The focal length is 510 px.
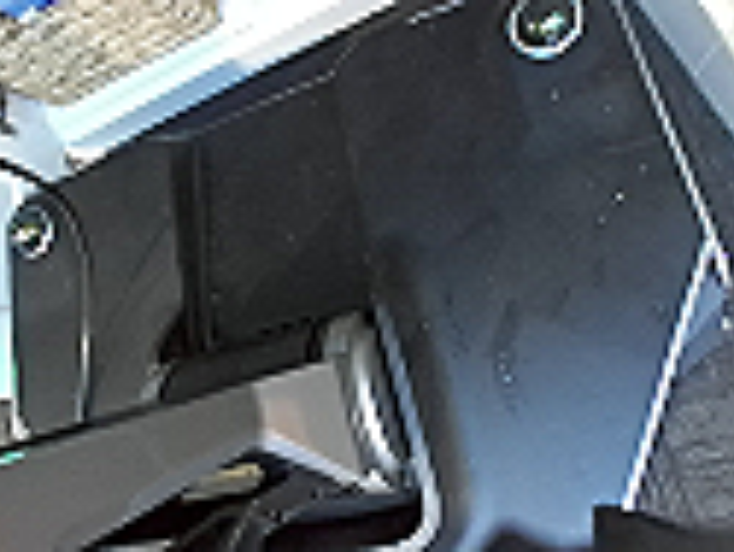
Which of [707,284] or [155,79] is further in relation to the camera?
[155,79]

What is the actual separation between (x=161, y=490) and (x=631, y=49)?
0.421 metres

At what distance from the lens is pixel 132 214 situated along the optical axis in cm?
51.8

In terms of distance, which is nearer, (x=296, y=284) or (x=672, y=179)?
(x=672, y=179)

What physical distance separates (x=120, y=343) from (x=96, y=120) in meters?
0.439

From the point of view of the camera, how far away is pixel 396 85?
0.448 m

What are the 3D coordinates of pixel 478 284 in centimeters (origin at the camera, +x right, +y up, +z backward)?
(8.5, -0.7, -39.9)

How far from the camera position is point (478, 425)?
383 mm

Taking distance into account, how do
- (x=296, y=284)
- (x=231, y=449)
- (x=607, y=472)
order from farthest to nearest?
(x=296, y=284) → (x=607, y=472) → (x=231, y=449)

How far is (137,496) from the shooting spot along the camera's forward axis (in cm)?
17.3

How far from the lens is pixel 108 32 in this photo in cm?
64.3

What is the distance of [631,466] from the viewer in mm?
352

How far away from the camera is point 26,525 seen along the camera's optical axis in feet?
0.439

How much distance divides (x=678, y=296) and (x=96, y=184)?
0.547 metres

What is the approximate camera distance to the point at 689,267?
1.178 feet

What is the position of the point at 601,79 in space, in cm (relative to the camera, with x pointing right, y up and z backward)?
(17.6, 14.8, -39.4)

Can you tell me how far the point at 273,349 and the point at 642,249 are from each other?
27.1cm

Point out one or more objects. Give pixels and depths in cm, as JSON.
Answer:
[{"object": "woven basket", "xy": [67, 38], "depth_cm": 63.0}]
